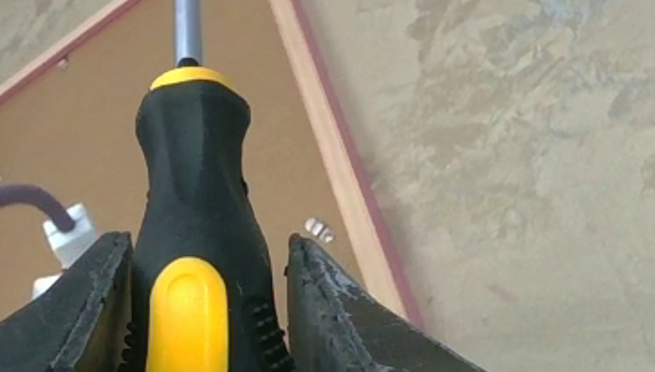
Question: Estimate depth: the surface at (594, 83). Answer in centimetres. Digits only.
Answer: 41.8

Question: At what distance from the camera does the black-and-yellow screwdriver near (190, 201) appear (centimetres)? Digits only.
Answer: 12.7

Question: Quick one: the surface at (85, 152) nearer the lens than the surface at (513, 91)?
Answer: No

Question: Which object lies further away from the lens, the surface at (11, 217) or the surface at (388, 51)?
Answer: surface at (11, 217)

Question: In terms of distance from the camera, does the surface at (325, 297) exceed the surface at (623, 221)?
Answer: No

